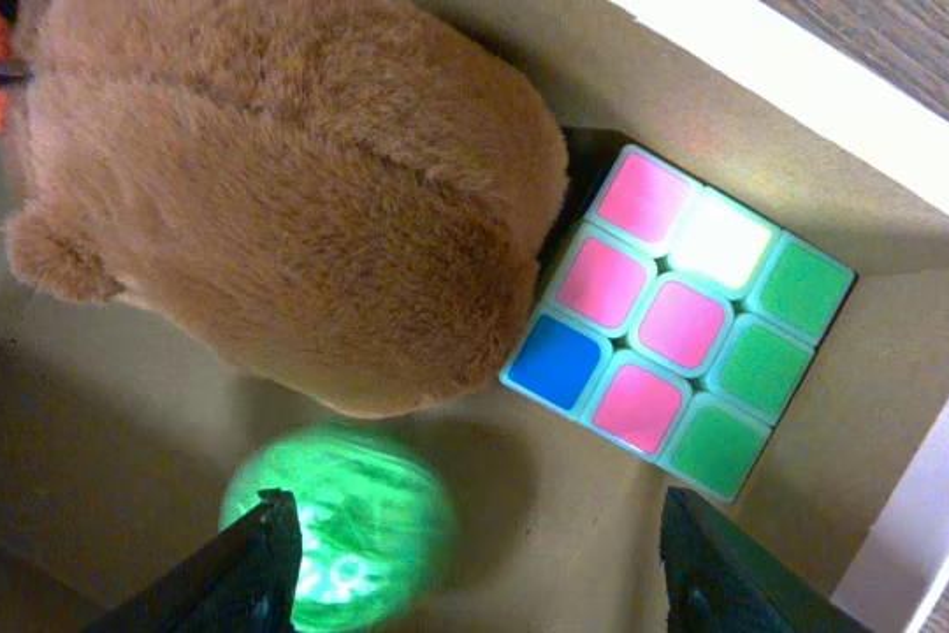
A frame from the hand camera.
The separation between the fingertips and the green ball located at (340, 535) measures 72 mm.
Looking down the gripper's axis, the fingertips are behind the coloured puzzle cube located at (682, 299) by 26 mm.
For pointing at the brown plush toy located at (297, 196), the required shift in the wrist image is up.
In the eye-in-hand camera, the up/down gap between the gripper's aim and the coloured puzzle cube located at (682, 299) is 29 mm up.
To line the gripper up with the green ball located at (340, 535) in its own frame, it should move 34 mm to the left and 47 mm down.
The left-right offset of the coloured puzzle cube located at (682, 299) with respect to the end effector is 40 mm to the right.
